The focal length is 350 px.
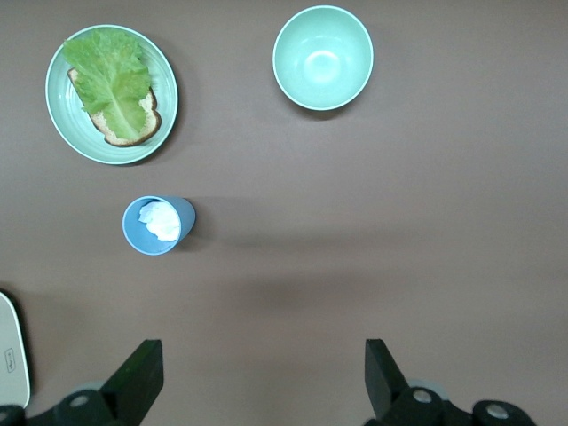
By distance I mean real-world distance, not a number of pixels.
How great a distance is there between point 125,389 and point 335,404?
0.567 metres

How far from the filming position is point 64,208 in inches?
22.26

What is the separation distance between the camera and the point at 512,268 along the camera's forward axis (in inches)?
21.64

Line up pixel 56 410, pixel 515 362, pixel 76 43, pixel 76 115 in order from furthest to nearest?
1. pixel 515 362
2. pixel 76 115
3. pixel 76 43
4. pixel 56 410

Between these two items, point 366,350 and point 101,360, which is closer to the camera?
point 366,350

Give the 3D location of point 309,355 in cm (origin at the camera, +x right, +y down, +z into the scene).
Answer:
(3.8, 23.6, 58.5)

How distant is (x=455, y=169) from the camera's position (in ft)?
1.743

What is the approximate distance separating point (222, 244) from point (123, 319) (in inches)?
8.73

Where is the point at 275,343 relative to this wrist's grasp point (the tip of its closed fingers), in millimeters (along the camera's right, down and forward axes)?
(-9, 154, 420)

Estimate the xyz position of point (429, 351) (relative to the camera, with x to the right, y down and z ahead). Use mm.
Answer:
(240, 226, 575)

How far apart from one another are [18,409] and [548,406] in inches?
29.86

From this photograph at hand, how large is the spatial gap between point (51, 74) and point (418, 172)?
1.899 feet

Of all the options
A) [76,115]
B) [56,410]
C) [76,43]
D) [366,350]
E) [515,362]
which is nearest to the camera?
[56,410]

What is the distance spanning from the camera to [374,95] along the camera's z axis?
52.0cm

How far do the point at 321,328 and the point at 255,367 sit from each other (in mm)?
136

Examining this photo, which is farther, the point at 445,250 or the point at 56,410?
the point at 445,250

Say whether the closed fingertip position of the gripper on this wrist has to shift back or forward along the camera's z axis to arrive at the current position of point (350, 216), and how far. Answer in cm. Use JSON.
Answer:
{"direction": "forward", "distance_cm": 38.4}

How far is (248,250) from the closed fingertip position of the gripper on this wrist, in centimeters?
40.2

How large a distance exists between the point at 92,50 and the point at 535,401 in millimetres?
902

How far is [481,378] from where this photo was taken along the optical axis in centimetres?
57.9

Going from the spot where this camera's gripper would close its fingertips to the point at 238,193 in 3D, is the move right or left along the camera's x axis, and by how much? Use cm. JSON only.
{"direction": "left", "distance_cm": 6.7}

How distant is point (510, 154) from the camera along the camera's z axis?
1.721 ft

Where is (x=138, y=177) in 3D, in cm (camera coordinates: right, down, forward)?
(-24.0, -6.4, 55.4)

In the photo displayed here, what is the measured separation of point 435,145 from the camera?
52.7 centimetres

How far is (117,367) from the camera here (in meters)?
0.603

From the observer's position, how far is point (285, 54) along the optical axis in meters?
0.489
